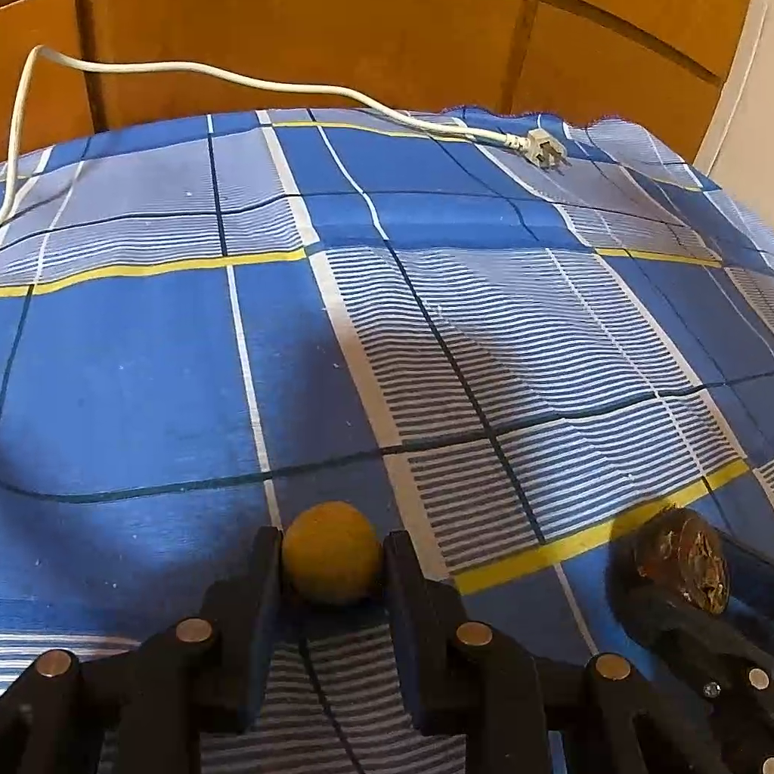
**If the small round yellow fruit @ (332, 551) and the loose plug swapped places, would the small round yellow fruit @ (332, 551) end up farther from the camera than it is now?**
yes

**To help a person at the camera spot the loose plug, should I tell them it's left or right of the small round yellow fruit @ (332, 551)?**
right

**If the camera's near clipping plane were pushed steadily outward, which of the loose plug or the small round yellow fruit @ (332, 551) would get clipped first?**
the small round yellow fruit

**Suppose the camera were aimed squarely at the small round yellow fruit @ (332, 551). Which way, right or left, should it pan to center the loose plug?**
right

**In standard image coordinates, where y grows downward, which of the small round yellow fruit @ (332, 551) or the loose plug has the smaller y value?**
the loose plug

